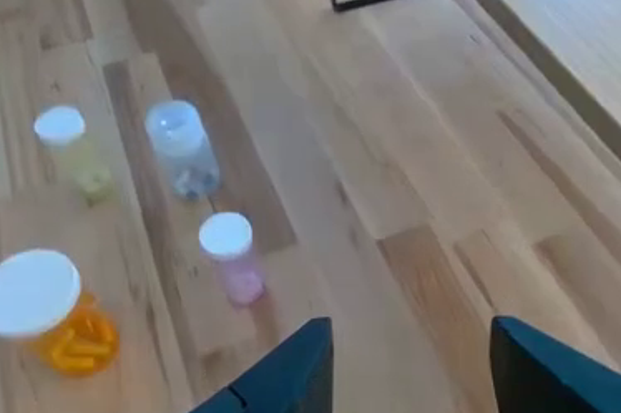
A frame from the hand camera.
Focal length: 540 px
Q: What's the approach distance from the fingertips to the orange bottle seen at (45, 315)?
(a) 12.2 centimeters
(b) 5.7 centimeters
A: a
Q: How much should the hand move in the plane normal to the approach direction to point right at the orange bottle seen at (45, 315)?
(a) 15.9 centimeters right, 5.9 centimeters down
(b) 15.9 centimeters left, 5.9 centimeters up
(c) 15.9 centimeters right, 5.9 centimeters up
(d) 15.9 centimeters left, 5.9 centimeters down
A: d
